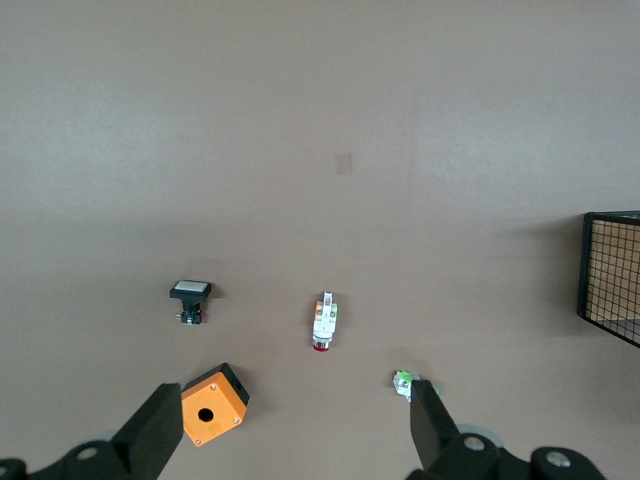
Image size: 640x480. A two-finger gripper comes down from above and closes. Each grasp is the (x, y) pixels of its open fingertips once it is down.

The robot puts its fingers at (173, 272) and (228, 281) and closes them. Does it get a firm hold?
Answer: No

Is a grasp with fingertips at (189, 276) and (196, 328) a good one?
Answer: Yes

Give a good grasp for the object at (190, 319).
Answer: [[164, 291], [219, 302]]

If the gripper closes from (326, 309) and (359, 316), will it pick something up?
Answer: No

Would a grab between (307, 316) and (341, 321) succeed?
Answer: Yes

